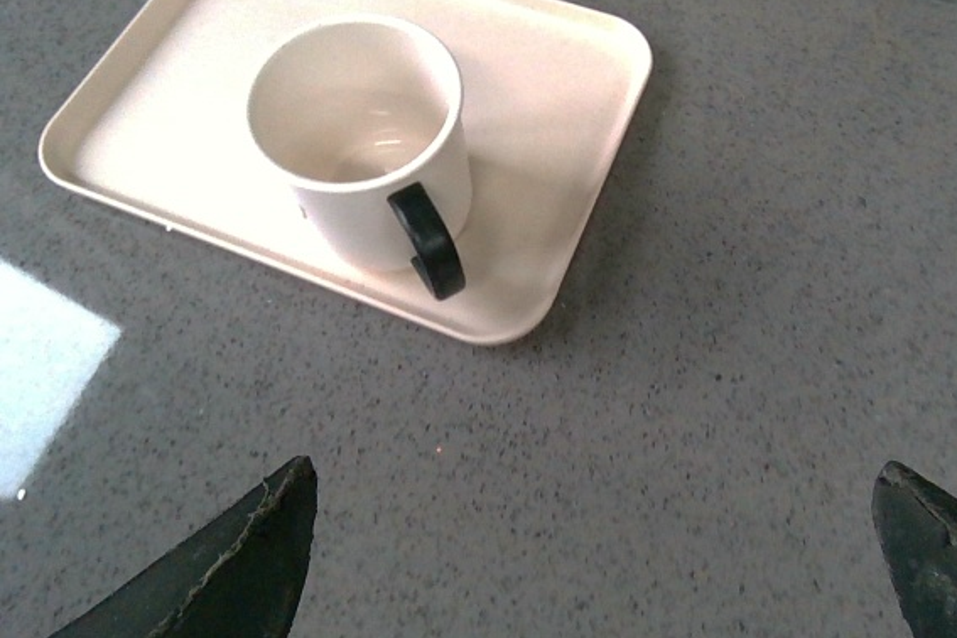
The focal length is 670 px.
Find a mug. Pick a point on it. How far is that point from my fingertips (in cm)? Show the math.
Where the fingertips would meet: at (593, 479), depth ≈ 10.0 cm
Mug: at (355, 105), depth ≈ 34.1 cm
Ahead = object depth − fingertip depth = 34.1 − 10.0 = 24.1 cm
Right of the fingertips ≈ -10.2 cm
Down from the fingertips ≈ -13.6 cm
Distance = √(ahead² + right² + down²) = √(24.1² + (-10.2)² + (-13.6)²) = 29.5 cm
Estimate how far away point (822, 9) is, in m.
0.421
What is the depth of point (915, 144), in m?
0.381
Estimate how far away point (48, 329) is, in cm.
33.6
